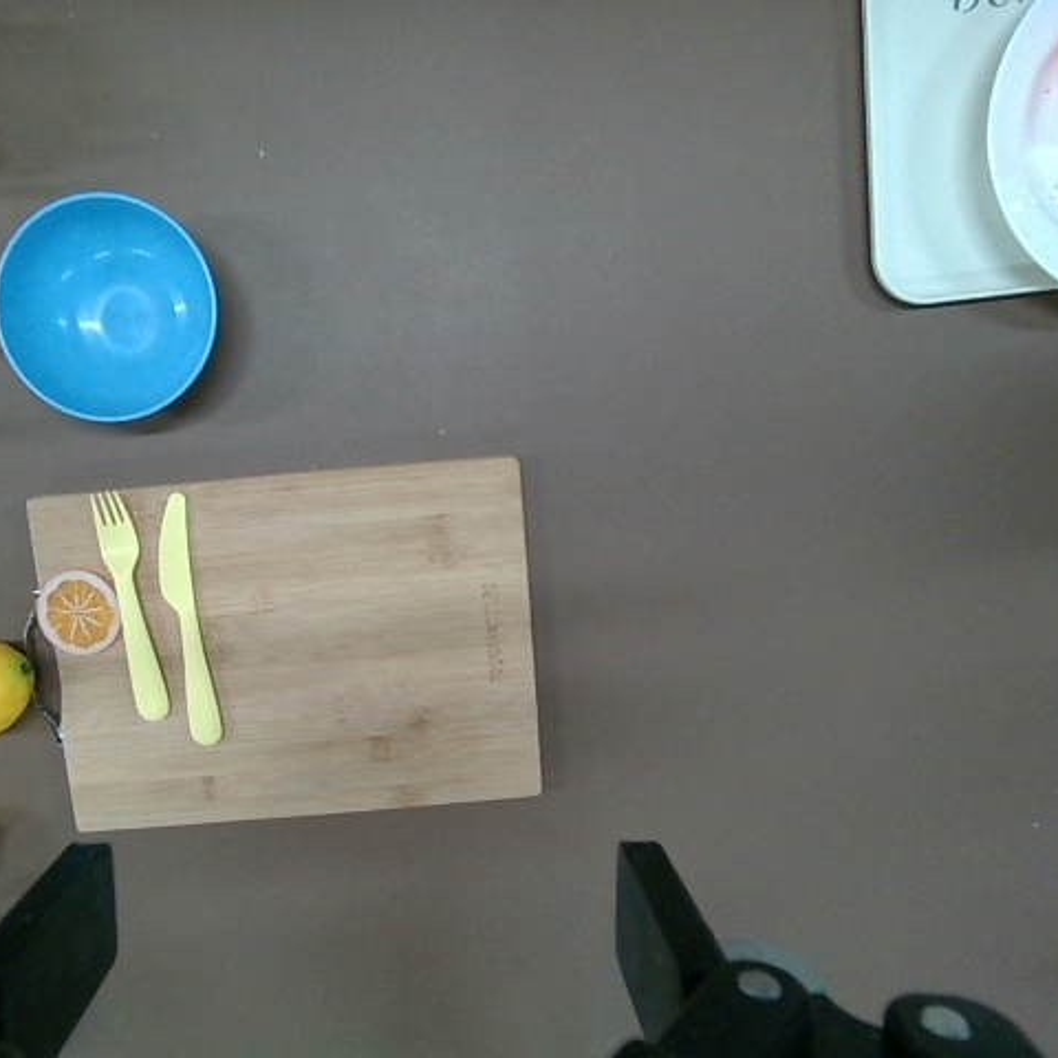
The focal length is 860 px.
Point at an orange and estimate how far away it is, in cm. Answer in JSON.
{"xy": [78, 611], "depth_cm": 57.4}
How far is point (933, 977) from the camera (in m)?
0.631
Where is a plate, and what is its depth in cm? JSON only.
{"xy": [1054, 159], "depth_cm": 55.7}
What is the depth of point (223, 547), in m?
0.572
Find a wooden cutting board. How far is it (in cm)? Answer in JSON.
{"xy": [362, 594], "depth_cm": 57.8}
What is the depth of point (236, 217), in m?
0.558
